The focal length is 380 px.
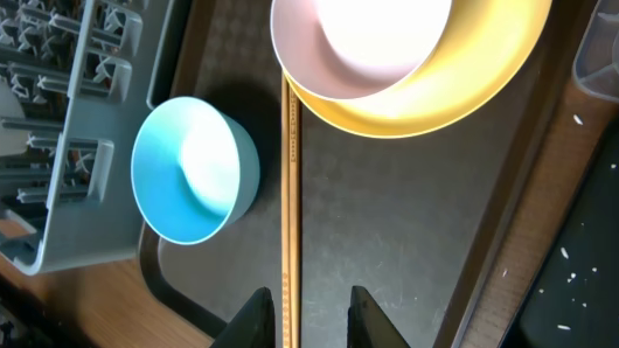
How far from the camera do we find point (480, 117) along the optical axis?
0.828 feet

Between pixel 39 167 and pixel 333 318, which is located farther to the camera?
pixel 39 167

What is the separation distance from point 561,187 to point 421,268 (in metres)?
0.103

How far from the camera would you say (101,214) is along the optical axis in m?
0.345

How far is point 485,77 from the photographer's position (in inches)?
9.52

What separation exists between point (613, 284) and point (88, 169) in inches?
15.61

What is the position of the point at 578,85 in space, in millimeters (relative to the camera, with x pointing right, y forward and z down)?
(160, 226, -52)

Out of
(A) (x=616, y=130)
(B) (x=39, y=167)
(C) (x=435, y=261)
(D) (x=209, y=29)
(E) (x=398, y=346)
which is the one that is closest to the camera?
(E) (x=398, y=346)

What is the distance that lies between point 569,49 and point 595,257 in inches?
4.97

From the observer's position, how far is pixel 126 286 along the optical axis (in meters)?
0.409

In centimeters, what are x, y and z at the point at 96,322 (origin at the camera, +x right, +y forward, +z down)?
(-24.9, 43.4, 17.4)

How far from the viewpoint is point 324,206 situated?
0.304 meters

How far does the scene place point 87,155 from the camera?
32.7cm

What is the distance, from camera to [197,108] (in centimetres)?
31.1

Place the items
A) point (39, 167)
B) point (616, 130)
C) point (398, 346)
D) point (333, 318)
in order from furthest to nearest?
1. point (39, 167)
2. point (333, 318)
3. point (616, 130)
4. point (398, 346)

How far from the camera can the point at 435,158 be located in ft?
0.872

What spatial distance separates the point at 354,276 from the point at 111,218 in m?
0.234

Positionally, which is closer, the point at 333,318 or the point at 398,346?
the point at 398,346

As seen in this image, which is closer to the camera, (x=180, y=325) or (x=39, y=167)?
(x=180, y=325)

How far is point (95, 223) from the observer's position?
34.2 cm

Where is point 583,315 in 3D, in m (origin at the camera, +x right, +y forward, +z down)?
(0.167, 0.229, 0.086)

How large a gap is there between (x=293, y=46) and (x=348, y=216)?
0.134 meters

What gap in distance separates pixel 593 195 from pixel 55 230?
0.396 m
